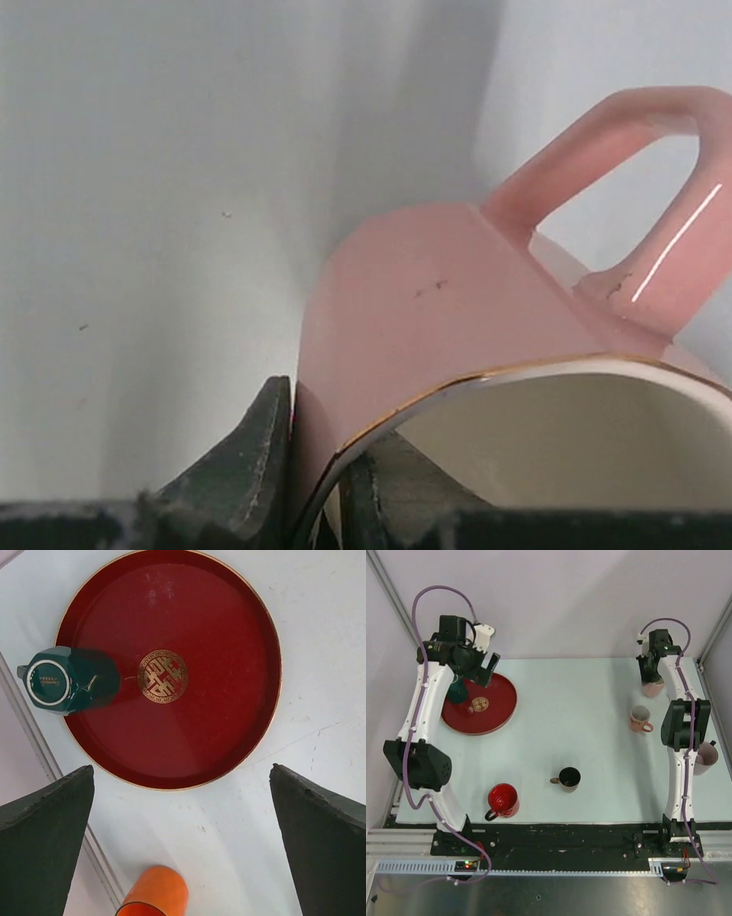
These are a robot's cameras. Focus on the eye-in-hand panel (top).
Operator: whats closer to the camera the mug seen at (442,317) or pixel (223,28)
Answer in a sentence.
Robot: Pretty sure it's the mug seen at (442,317).
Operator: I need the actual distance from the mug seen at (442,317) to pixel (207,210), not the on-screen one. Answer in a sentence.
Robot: It's about 10.6 cm.
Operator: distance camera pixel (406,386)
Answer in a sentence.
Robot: I'd estimate 9.6 cm.
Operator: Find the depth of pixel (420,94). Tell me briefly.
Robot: About 19.4 cm.
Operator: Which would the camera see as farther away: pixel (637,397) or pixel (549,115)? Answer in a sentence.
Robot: It would be pixel (549,115).
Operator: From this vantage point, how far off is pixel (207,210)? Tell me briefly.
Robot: 19.2 cm, roughly.
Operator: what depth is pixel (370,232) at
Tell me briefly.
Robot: Maybe 18.5 cm.
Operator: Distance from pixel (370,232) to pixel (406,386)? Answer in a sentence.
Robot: I get 9.4 cm.
